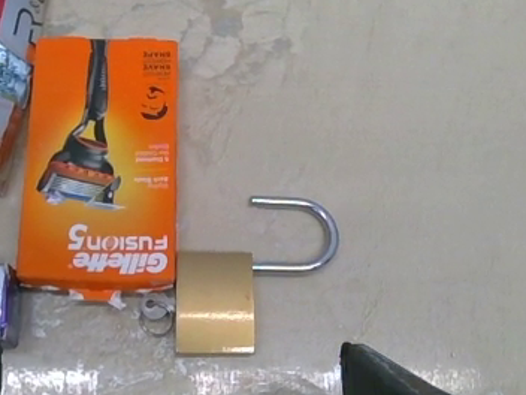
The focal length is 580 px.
Edge to edge, how wide is the orange box at pixel (99,201)?

3.8 inches

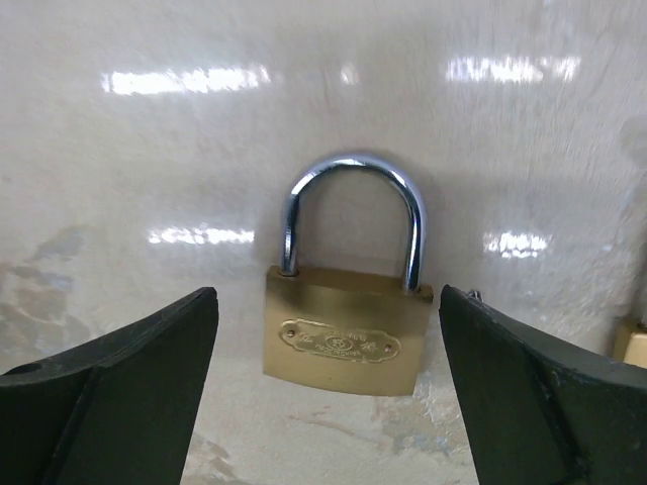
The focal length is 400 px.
Edge to edge, how wide is the brass padlock at pixel (345,330)?

2.4 inches

